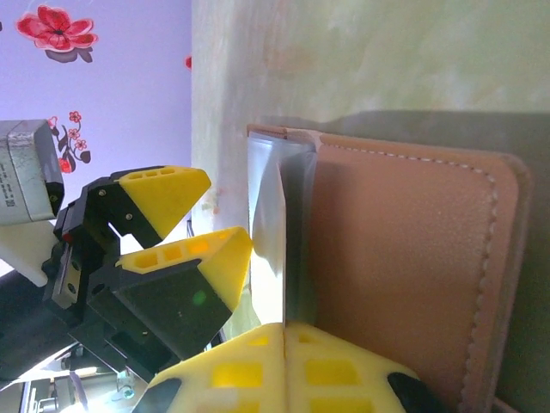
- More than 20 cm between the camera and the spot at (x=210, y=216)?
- Yes.
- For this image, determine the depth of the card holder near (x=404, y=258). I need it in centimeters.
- Approximately 7.2 cm.
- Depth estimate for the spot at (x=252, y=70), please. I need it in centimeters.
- Approximately 21.0 cm.
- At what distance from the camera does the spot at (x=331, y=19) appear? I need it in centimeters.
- Approximately 11.3 cm.
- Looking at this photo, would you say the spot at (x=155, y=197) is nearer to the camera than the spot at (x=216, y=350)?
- No.
